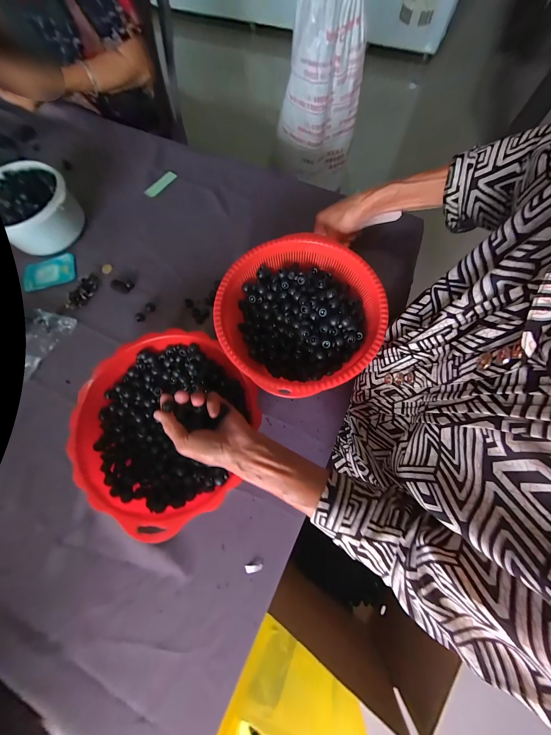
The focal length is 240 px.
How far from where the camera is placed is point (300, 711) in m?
0.488

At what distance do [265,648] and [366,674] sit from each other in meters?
0.234

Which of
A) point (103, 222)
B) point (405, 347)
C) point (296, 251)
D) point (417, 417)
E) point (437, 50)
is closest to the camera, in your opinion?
point (417, 417)

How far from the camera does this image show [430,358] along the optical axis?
27.6cm

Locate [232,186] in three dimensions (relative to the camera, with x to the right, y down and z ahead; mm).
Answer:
(-89, -376, 507)

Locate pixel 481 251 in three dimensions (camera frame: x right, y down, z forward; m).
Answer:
(0.202, -0.113, 0.240)

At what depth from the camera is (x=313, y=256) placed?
393mm

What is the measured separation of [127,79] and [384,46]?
155.0 cm

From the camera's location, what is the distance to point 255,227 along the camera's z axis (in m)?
0.514

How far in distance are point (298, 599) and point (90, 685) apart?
435 millimetres

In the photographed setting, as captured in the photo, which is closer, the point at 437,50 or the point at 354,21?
the point at 354,21

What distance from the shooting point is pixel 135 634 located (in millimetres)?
315

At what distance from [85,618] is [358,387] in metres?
0.480

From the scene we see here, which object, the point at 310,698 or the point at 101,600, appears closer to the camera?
the point at 101,600

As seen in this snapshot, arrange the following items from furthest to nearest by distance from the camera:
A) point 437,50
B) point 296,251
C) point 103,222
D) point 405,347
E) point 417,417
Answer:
point 437,50
point 103,222
point 296,251
point 405,347
point 417,417

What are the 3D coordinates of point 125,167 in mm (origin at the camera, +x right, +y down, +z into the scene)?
(-343, -456, 558)

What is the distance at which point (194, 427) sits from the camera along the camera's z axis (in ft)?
0.942

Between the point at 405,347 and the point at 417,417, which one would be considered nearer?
the point at 417,417

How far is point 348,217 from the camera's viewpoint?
1.246 feet

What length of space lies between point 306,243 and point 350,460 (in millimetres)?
350

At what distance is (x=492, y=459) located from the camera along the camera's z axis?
180 millimetres

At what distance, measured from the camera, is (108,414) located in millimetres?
358

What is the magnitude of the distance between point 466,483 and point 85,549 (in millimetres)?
470
